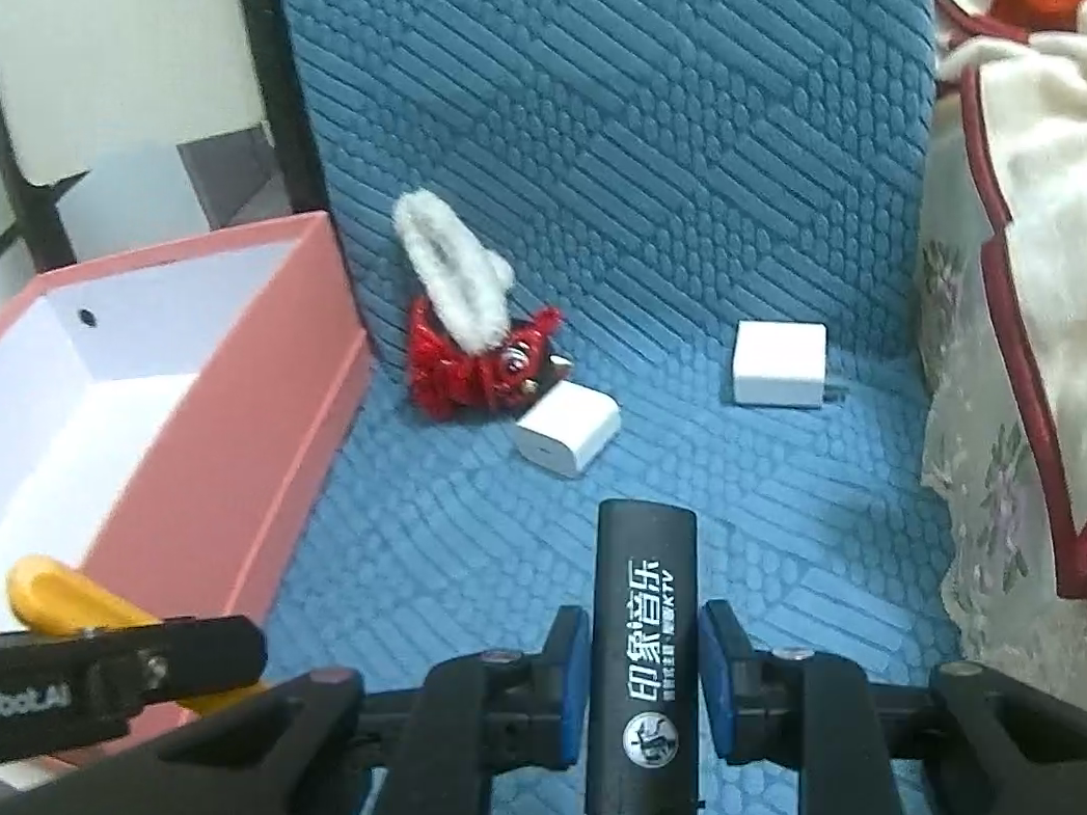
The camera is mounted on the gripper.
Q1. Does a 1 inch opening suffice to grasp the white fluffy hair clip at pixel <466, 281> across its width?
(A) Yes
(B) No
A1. (B) No

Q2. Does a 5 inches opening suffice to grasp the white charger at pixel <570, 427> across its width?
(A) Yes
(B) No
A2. (A) Yes

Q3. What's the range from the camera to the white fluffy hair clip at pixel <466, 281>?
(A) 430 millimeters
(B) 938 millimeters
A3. (A) 430 millimeters

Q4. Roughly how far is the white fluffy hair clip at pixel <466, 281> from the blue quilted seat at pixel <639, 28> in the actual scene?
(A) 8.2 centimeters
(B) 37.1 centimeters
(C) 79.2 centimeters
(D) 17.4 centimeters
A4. (D) 17.4 centimeters

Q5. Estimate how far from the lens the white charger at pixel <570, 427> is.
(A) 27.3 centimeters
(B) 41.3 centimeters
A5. (B) 41.3 centimeters

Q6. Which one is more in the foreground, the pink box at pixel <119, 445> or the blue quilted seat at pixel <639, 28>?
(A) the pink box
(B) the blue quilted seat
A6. (B) the blue quilted seat

